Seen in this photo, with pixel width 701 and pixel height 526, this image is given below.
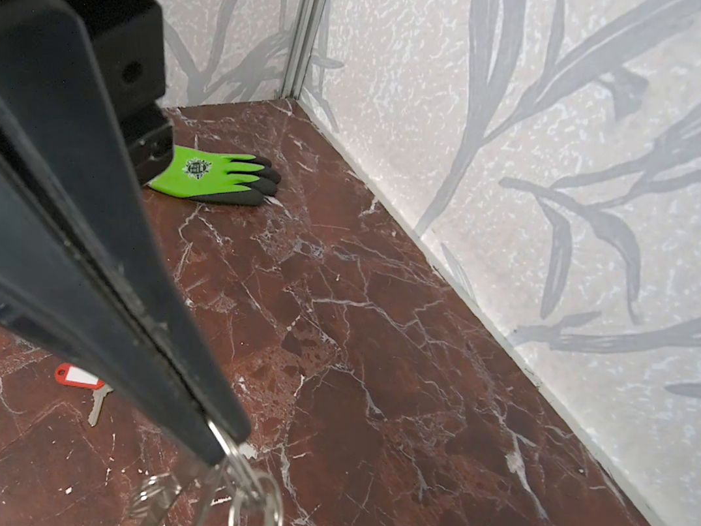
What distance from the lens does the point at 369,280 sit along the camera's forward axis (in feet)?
2.004

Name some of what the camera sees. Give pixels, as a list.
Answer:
- small split ring (264,498)

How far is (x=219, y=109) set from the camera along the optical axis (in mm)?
761

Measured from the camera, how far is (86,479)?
0.324 meters

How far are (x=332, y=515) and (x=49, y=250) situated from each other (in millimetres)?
396

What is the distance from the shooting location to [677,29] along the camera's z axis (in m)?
0.488

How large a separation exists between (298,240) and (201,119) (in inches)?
11.34

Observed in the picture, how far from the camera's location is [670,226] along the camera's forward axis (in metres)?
0.513

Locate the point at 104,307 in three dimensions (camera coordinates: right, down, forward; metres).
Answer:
(-0.041, 0.007, 0.066)

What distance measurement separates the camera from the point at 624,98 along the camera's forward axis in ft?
1.723

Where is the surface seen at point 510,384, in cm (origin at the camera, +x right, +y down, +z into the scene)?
(18.6, 14.1, 57.9)

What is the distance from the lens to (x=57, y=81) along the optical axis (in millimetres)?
67

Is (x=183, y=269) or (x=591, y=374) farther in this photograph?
(x=591, y=374)

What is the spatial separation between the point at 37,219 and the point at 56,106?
1.8cm

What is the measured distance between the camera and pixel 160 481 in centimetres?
34.1

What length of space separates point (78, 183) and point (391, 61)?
0.722 m

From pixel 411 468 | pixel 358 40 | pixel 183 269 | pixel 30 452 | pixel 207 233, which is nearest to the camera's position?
pixel 30 452

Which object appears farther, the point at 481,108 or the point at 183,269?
the point at 481,108
